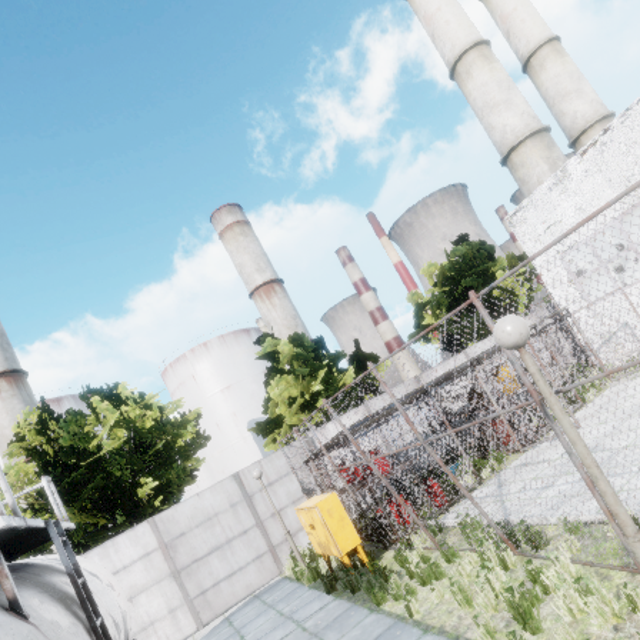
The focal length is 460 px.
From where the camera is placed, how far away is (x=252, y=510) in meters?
15.4

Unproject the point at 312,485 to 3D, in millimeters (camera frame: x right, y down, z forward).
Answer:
(-216, 5604, 14989)

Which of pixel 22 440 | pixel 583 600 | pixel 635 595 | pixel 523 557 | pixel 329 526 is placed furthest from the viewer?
pixel 22 440

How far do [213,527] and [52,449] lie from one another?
7.57 m

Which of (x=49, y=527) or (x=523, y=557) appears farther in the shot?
(x=523, y=557)

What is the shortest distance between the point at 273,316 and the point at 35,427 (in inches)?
2021

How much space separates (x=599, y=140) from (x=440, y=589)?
16056 millimetres

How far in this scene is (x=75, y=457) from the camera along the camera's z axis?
17300 mm

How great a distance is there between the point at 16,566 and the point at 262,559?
33.2 feet

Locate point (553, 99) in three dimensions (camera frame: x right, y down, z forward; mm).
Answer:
(15151, -14035, 29546)

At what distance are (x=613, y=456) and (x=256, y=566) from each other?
1145cm

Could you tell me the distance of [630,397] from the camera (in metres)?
12.6

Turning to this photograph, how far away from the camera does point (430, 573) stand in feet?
26.0

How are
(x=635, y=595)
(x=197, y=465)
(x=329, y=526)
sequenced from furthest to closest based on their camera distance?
(x=197, y=465)
(x=329, y=526)
(x=635, y=595)

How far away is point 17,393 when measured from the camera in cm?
5618

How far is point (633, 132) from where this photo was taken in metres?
15.0

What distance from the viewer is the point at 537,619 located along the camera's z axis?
5.20 m

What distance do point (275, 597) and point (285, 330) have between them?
56.8 m

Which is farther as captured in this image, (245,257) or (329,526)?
(245,257)

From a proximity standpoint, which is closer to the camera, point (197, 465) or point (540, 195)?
point (540, 195)

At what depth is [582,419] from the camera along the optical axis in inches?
520

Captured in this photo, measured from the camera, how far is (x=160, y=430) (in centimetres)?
1831

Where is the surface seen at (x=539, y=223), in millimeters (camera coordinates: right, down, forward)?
(9292, -3968, 18926)
